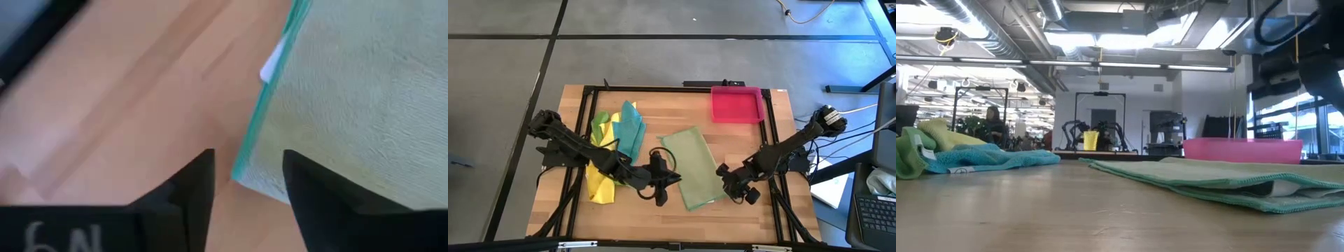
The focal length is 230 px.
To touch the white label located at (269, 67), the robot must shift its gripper 2 cm right, 4 cm up and 8 cm forward.
